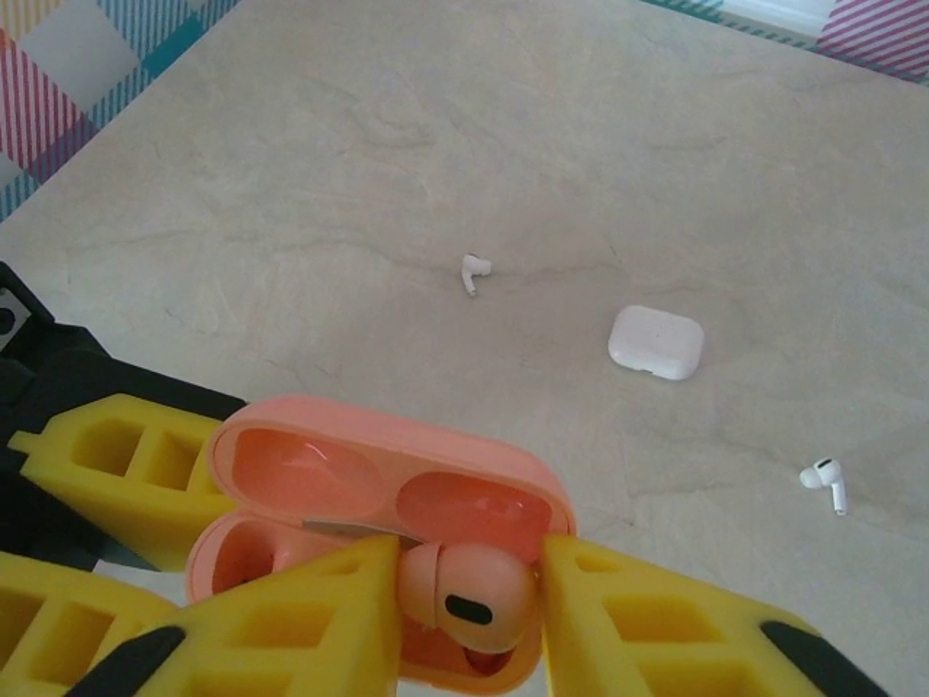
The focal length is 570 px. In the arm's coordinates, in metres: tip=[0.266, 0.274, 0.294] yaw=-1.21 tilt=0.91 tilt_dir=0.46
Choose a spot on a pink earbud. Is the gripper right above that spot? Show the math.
Pink earbud: pixel (465, 596)
Spot straight below the gripper: (466, 565)
Error right in the image: about 0.000 m
Error up in the image: about -0.004 m
Image right, in the arm's axes = (cos(yaw), sin(yaw)) = (cos(-1.21), sin(-1.21)) = (0.353, -0.936)
Image up, in the arm's axes = (-sin(yaw), cos(yaw)) = (0.936, 0.353)
Move = error right * image right + error up * image up = 0.000 * (0.353, -0.936) + (-0.004) * (0.936, 0.353) = (-0.004, -0.001) m
New position = tip + move = (0.266, 0.274) + (-0.004, -0.001) = (0.262, 0.273) m
Length of the move = sqrt((-0.004)^2 + (-0.001)^2) = 0.004 m
Lined up (within 0.02 m)? 0.004 < 0.02, so yes
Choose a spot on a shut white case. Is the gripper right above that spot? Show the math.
Shut white case: pixel (656, 341)
Spot straight below the gripper: (466, 565)
Error right in the image: about 0.098 m
Error up in the image: about 0.161 m
Image right, in the arm's axes = (cos(yaw), sin(yaw)) = (cos(-1.21), sin(-1.21)) = (0.353, -0.936)
Image up, in the arm's axes = (-sin(yaw), cos(yaw)) = (0.936, 0.353)
Move = error right * image right + error up * image up = 0.098 * (0.353, -0.936) + 0.161 * (0.936, 0.353) = (0.185, -0.035) m
New position = tip + move = (0.266, 0.274) + (0.185, -0.035) = (0.451, 0.239) m
Length of the move = sqrt(0.185^2 + (-0.035)^2) = 0.188 m
Lined up (within 0.02 m)? 0.188 >= 0.02, so no
